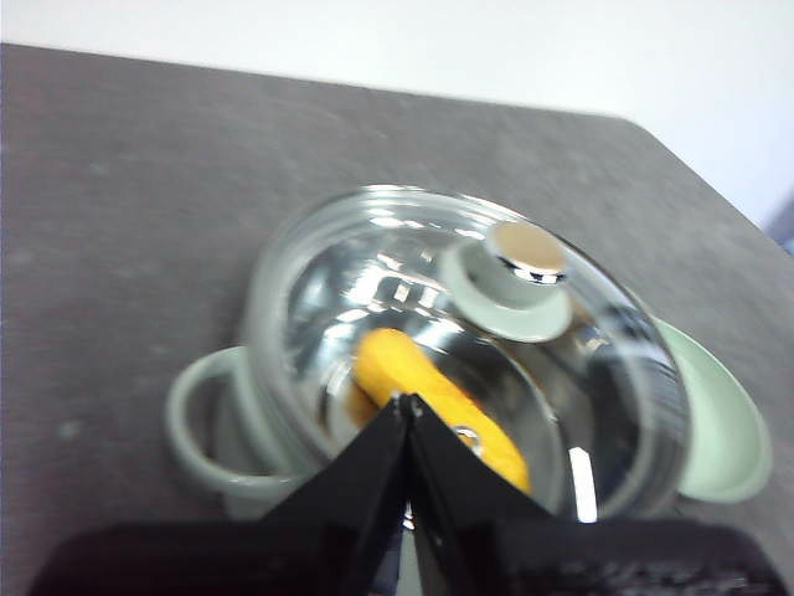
How far to the side of the end effector does the lid @ (522, 322) lie? A rough figure will do. Answer in a sentence. -> In the left-right direction, the lid @ (522, 322) is displaced from the claw by 55 millimeters to the right.
